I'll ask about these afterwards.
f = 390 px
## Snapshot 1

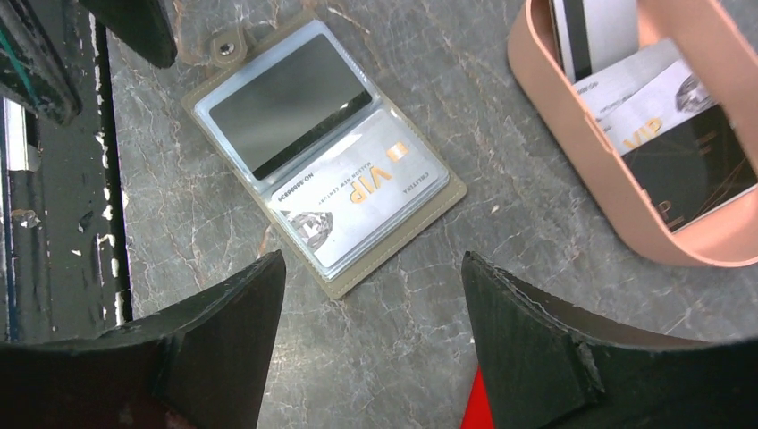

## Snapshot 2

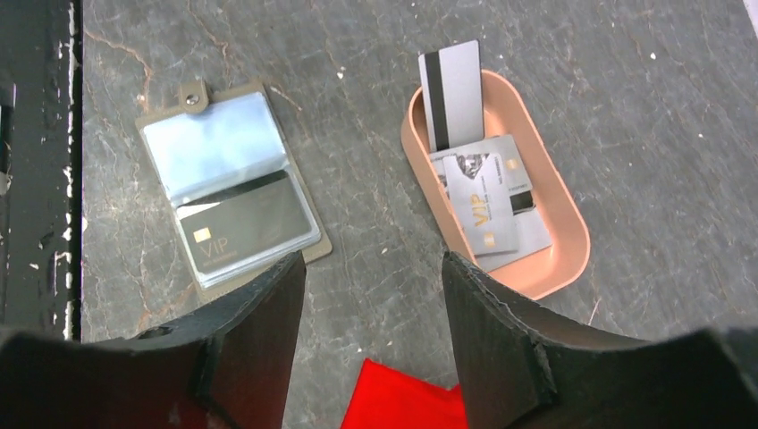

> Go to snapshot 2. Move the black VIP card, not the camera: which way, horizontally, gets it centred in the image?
right
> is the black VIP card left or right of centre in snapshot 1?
right
